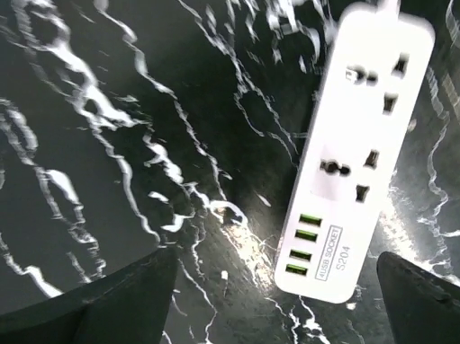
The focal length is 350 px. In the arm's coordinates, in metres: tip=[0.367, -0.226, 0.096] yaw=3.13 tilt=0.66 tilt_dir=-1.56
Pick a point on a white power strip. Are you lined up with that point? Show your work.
White power strip: at (382, 50)
Spot straight below the gripper: (280, 224)
Error right in the image ~ 0.050 m
Error up in the image ~ 0.097 m
Image right, in the arm's axes = (cos(yaw), sin(yaw)) = (cos(3.13), sin(3.13)) = (-1.000, 0.012)
Image up, in the arm's axes = (-sin(yaw), cos(yaw)) = (-0.012, -1.000)
Move = error right * image right + error up * image up = 0.050 * (-1.000, 0.012) + 0.097 * (-0.012, -1.000) = (-0.051, -0.096) m
Target = tip + move = (0.367, -0.226) + (-0.051, -0.096) = (0.316, -0.322) m
Distance to move = sqrt((-0.051)**2 + (-0.096)**2) = 0.109 m
Lined up (within 0.02 m)? 0.109 >= 0.02, so no
